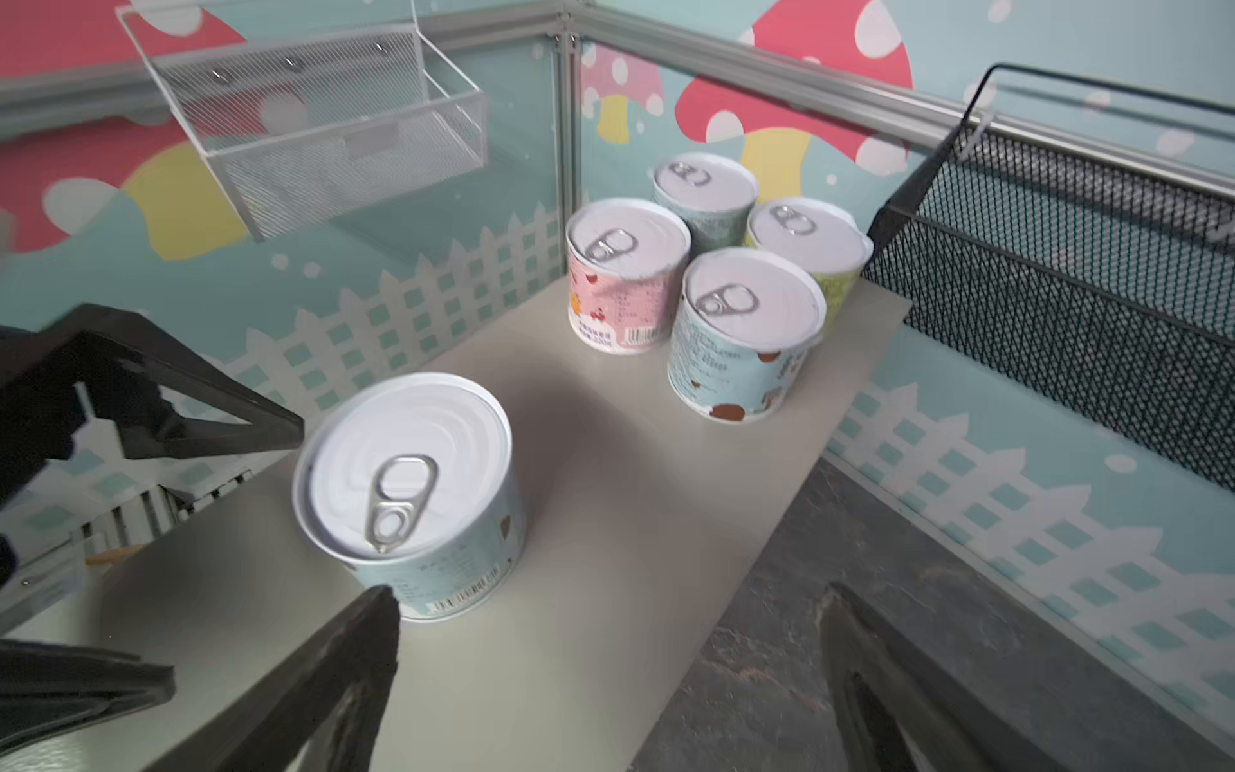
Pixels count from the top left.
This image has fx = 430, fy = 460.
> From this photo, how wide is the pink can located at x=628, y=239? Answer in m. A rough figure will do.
0.06 m
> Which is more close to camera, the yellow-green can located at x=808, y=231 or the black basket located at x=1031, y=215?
the yellow-green can
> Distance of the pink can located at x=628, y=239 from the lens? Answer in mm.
259 mm
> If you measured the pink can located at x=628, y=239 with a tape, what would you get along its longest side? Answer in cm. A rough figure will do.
9 cm
